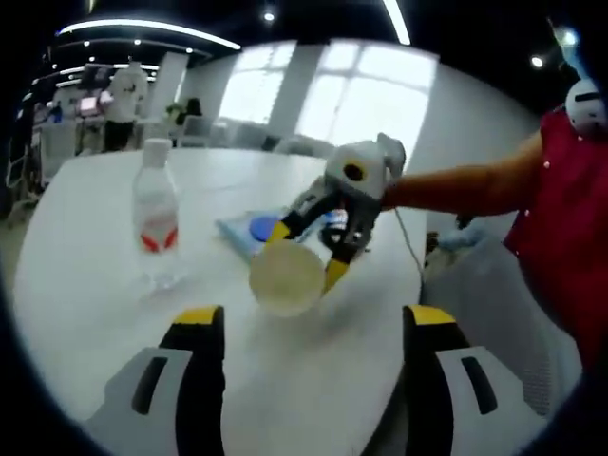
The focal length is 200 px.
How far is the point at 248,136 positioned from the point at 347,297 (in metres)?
2.656

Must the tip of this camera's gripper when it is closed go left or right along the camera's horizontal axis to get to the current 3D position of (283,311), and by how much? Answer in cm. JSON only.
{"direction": "left", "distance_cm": 2.4}

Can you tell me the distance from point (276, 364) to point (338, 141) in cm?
285.0

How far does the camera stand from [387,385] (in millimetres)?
168

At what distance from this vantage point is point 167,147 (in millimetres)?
144

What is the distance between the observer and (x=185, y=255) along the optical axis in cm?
26.5

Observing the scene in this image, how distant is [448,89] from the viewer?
5.549ft

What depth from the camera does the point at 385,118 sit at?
225.9 cm

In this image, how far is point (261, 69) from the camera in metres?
3.036

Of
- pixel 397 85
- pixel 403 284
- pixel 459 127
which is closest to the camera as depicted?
pixel 403 284

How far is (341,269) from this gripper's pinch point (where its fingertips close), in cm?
8.9

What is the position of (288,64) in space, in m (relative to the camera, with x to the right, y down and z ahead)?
(-0.425, -2.827, 2.739)

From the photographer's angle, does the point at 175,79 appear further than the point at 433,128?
Yes

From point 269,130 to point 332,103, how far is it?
122.4cm

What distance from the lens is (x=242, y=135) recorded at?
93.41 inches

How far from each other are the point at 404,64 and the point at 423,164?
1.477m

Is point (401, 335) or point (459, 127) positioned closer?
point (401, 335)

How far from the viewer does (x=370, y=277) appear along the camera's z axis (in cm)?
37.1

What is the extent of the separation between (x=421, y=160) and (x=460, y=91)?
116.5 cm

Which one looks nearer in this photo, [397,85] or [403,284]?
[403,284]

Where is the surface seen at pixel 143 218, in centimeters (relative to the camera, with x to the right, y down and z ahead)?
(-16.4, -0.5, 14.5)

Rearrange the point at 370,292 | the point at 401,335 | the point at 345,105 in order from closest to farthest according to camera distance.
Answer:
the point at 401,335
the point at 370,292
the point at 345,105

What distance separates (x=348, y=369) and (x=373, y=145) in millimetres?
258

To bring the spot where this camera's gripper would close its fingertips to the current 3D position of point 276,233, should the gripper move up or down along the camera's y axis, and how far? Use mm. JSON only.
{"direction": "up", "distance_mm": 39}

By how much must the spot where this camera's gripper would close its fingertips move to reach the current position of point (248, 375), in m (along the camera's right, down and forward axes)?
(-0.060, 0.098, 0.024)

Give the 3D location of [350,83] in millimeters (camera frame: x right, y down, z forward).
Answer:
(543, -2017, 2355)

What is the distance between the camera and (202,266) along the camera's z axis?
261 millimetres
